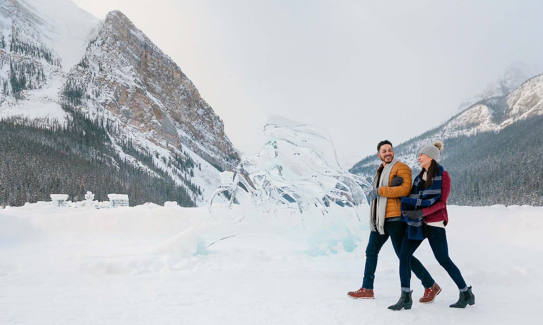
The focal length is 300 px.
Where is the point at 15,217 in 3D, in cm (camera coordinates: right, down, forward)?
(-927, 199, 1102)

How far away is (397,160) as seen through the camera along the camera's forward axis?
3.16 meters

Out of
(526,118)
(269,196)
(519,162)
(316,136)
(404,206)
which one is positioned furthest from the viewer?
(526,118)

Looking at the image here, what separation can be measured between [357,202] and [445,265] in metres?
3.96

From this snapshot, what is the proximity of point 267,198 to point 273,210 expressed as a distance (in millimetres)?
1165

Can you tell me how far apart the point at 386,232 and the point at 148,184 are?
260 feet

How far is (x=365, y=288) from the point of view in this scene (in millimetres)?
3125

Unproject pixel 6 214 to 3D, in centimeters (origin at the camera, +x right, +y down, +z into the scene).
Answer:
(-967, 190, 1109)

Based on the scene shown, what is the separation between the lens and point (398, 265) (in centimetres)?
491

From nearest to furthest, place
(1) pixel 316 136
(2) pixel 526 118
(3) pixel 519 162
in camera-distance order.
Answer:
(1) pixel 316 136 < (3) pixel 519 162 < (2) pixel 526 118

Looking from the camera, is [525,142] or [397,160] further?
[525,142]

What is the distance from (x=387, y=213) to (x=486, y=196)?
51367 millimetres

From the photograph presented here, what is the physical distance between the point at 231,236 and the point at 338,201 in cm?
274

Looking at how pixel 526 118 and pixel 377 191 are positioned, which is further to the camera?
pixel 526 118

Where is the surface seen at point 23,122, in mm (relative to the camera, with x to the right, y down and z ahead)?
(-57836, -9286, 71000)

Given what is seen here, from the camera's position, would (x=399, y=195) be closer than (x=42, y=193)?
Yes

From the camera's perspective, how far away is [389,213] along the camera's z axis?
119 inches

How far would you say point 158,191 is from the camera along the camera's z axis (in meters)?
75.4

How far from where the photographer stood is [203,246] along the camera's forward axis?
6.00 m

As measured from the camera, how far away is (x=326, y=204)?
24.3 ft

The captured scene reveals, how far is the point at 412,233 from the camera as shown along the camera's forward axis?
2822 mm

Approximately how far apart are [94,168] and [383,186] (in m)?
70.5

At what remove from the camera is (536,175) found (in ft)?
136
